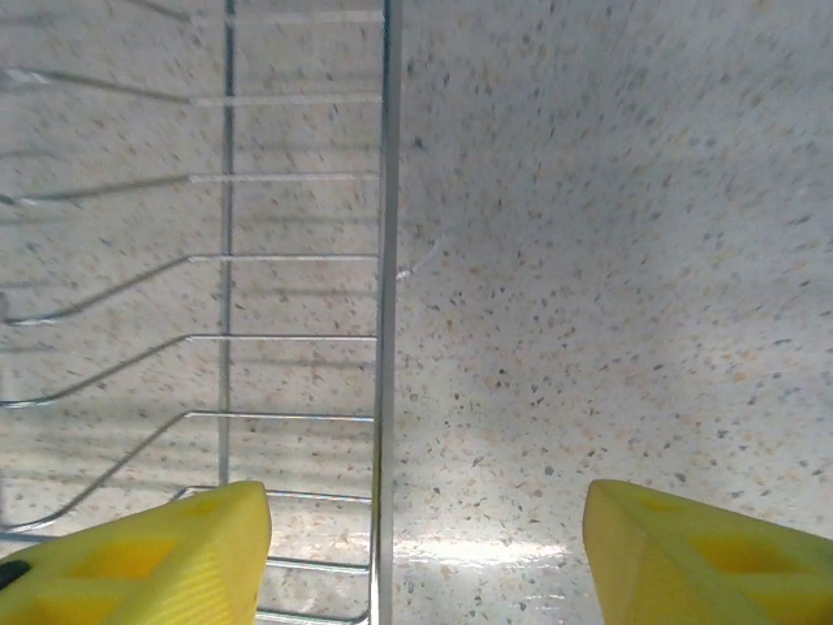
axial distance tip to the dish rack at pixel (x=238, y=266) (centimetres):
14.1
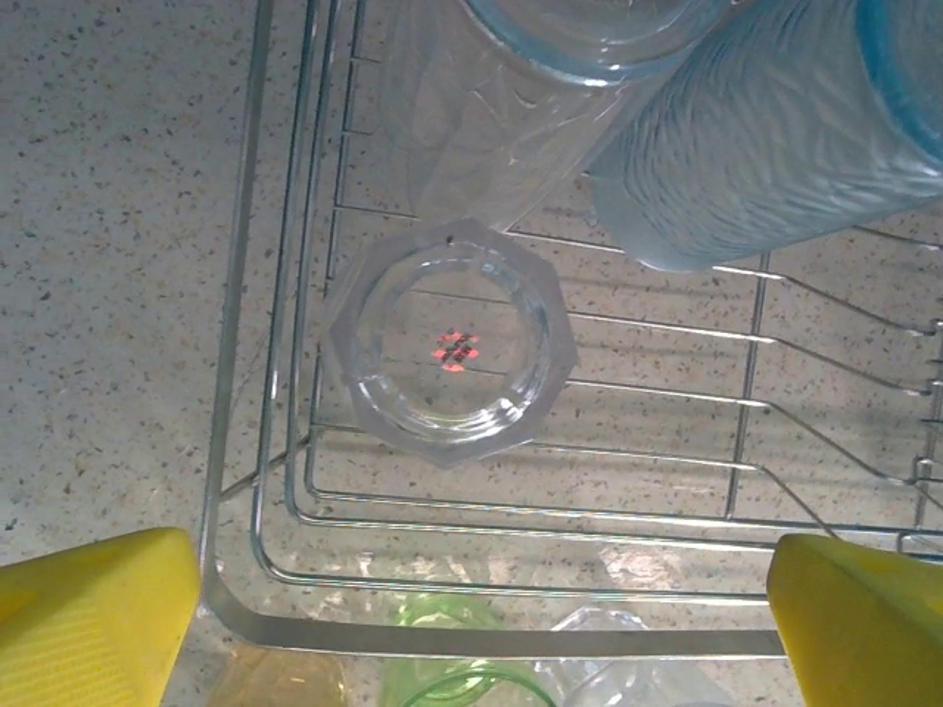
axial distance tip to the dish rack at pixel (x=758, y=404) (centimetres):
18.6
